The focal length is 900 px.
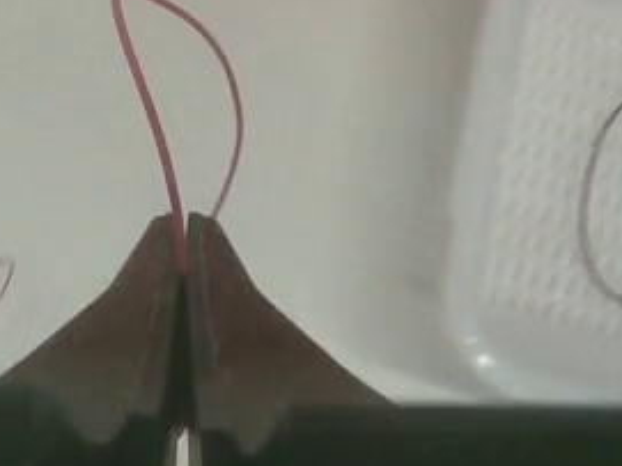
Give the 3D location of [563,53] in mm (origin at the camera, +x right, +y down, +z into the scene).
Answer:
(133, -97, 493)

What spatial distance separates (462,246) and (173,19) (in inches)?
7.80

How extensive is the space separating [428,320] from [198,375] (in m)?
0.385

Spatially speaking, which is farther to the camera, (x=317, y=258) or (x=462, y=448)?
(x=317, y=258)

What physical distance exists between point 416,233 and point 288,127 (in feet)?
0.275

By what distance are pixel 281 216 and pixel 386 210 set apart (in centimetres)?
5.4

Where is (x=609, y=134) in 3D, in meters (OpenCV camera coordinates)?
(0.155, -0.053, 0.492)

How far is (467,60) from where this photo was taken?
48.7 centimetres

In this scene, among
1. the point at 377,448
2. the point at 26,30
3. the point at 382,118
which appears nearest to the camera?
the point at 377,448

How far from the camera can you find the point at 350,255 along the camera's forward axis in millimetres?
458

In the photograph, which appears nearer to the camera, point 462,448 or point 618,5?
point 462,448

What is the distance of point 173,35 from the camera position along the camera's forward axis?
454mm

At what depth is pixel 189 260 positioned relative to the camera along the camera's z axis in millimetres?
122

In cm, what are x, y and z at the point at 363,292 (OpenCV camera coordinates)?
(2.5, 2.9, 45.7)

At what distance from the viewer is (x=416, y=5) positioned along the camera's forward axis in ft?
1.592

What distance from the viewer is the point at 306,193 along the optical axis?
0.457 m

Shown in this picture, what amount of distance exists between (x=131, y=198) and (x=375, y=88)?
0.140m

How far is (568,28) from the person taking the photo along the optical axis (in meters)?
0.495

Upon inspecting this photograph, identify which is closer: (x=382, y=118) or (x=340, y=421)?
(x=340, y=421)

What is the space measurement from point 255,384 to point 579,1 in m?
0.465

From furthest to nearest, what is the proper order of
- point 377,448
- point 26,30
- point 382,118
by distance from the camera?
point 382,118, point 26,30, point 377,448

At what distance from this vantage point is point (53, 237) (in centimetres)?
42.7

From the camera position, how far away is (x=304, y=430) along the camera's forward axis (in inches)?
1.34
